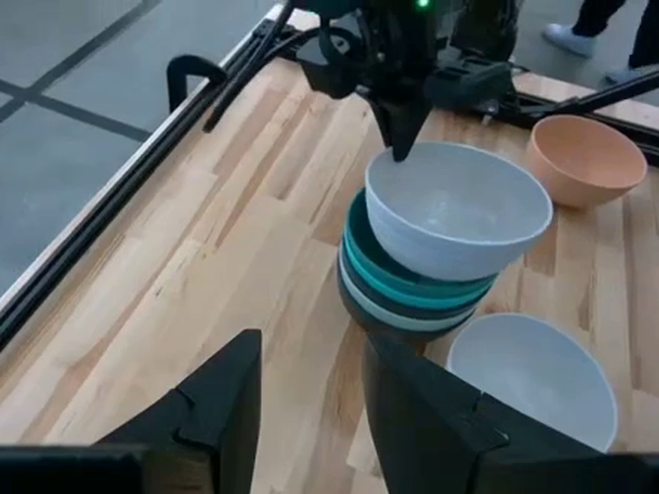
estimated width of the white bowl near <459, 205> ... 14.4 centimeters
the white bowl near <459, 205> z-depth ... 44.7 centimeters
